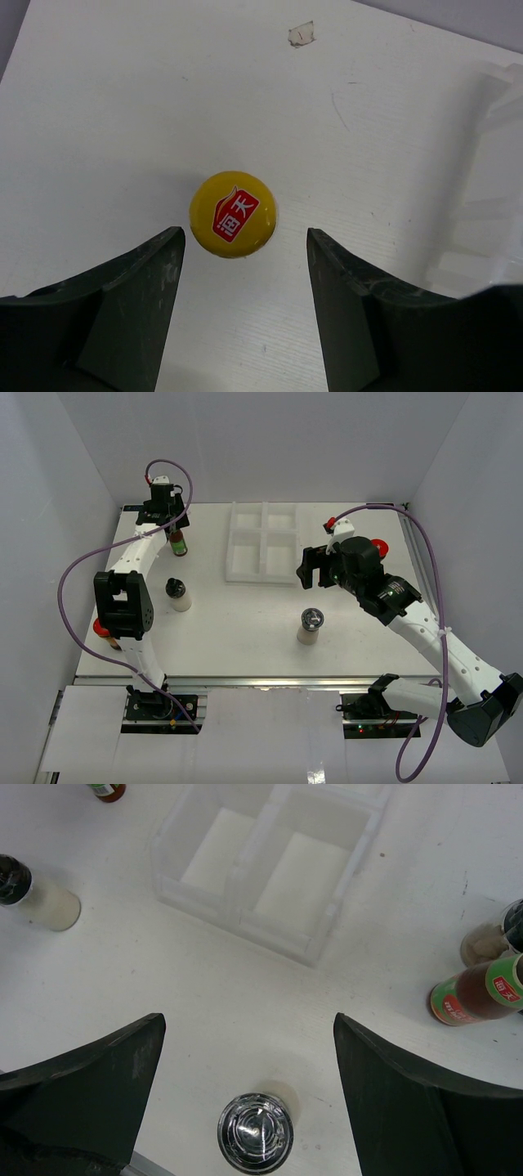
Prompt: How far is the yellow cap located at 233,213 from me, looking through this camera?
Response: 4.9 inches

